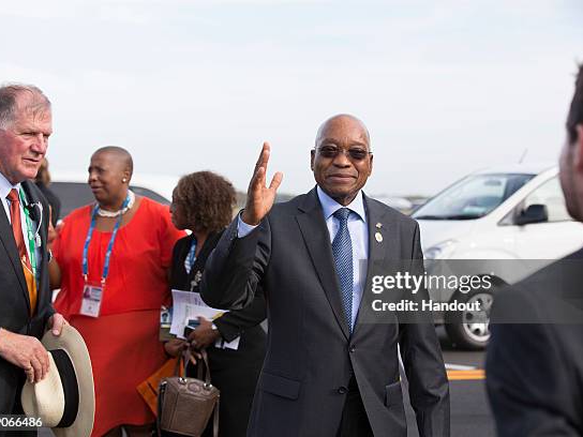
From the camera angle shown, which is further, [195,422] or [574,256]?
[195,422]

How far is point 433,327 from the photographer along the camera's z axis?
12.2ft

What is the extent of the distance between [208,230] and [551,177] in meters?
6.42

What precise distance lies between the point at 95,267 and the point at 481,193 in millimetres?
6656

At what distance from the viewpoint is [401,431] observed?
11.7 feet

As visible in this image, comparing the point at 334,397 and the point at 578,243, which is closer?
the point at 334,397

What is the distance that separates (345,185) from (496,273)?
23.3ft

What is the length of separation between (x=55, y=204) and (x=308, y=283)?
16.4 ft

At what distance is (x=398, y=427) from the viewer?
354 cm

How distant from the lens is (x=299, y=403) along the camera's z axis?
349 cm

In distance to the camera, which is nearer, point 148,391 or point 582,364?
point 582,364

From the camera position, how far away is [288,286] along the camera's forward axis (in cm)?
360

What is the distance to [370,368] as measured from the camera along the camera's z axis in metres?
3.55

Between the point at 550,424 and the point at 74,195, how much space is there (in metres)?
10.6

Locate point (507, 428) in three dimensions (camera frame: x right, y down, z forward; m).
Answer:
(0.35, 0.35, 1.55)

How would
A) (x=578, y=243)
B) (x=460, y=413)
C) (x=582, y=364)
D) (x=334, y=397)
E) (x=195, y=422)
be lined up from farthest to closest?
(x=578, y=243) → (x=460, y=413) → (x=195, y=422) → (x=334, y=397) → (x=582, y=364)

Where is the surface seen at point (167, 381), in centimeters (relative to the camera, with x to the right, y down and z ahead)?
(-64, 85, 491)

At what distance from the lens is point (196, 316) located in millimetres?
5212

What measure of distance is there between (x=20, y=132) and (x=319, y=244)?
1.25 m

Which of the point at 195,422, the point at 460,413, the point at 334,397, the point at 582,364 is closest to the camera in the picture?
the point at 582,364

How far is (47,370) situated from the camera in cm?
368

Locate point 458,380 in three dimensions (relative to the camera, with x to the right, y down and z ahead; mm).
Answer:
(1588, 1547, 9017)

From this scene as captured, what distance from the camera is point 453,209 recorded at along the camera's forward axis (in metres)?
11.0
